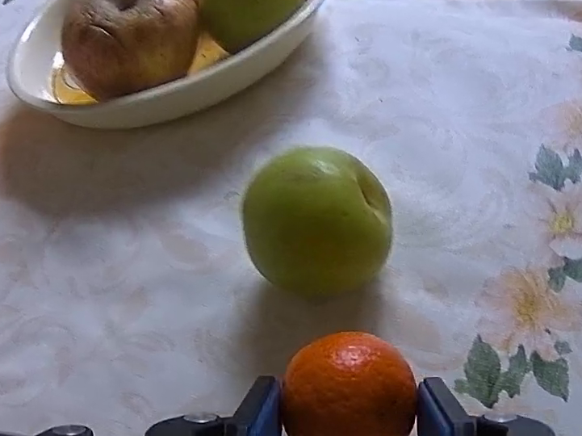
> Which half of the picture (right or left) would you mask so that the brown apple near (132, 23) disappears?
left
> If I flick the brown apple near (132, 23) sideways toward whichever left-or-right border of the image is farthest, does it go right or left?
right
